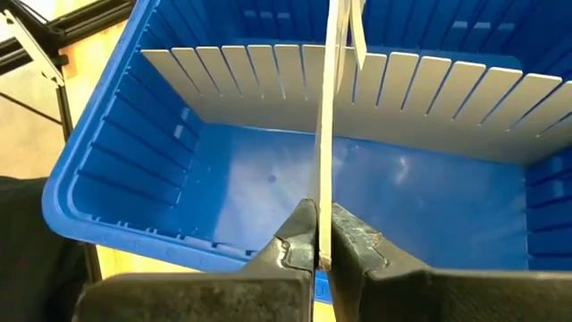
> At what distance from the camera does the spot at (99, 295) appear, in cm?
Roughly 3.5 cm.
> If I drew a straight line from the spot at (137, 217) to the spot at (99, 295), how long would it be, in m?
Close to 0.360 m.
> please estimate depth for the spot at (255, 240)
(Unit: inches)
Roughly 15.1 in.
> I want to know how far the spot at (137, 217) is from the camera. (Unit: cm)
It's about 35.2 cm away.
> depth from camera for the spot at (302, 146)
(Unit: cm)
Somewhere near 41.8 cm.
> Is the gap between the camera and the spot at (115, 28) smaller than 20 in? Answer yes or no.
No
